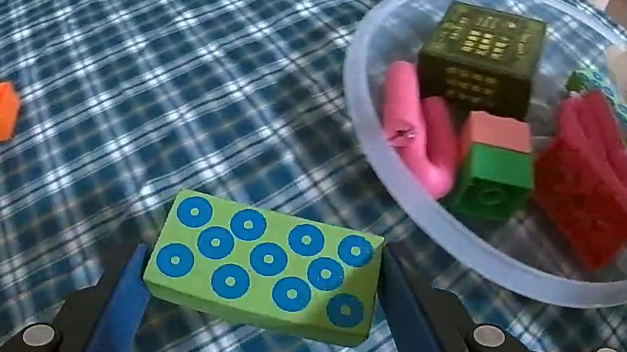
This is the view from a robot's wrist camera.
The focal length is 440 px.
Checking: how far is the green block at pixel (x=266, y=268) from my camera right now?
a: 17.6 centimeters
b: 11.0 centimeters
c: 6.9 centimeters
b: 11.0 centimeters
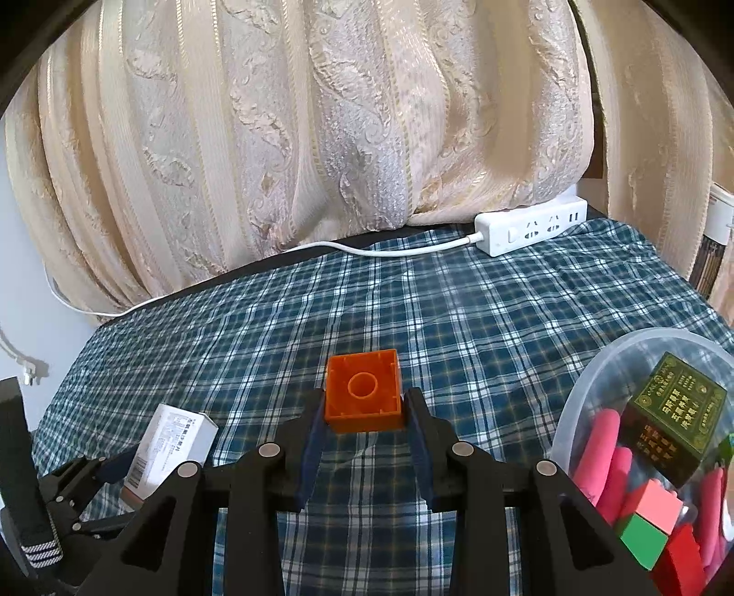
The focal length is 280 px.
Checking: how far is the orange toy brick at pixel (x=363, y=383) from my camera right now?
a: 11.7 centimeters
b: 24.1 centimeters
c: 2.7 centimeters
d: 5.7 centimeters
a: 11.7 centimeters
